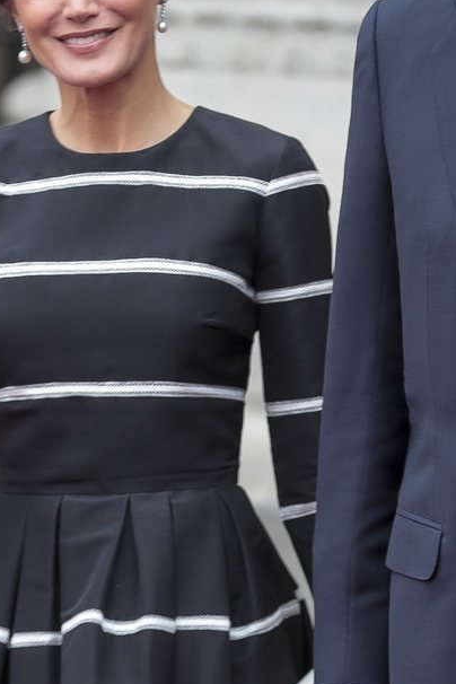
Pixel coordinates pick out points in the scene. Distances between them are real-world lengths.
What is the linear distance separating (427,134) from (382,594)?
0.57 m

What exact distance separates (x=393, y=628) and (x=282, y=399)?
0.90m

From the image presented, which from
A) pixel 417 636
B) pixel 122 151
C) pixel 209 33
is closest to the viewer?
pixel 417 636

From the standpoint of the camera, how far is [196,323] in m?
6.52

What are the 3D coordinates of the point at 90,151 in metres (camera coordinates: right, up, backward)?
(-0.19, 0.26, -6.73)

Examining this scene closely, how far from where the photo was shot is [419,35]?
5.86 metres

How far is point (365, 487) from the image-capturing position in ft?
19.3

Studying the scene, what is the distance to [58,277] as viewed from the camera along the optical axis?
21.5 feet

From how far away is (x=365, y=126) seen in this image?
5.91 m

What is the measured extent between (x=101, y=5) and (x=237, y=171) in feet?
0.96

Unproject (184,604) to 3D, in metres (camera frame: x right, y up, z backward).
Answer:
(-0.06, -0.35, -6.52)

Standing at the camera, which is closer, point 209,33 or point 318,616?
point 318,616

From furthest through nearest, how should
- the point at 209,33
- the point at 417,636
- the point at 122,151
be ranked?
the point at 209,33
the point at 122,151
the point at 417,636

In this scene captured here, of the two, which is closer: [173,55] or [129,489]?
[129,489]

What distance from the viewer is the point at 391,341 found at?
5864 millimetres

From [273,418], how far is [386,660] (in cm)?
86

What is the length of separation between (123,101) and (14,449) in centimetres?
50

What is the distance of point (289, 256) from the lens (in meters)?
6.61

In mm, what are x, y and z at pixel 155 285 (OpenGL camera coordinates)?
(-96, 75, -6523)

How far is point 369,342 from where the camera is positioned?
5.86m

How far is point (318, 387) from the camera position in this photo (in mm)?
6612

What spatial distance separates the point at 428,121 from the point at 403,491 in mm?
438

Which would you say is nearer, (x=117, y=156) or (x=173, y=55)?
(x=117, y=156)
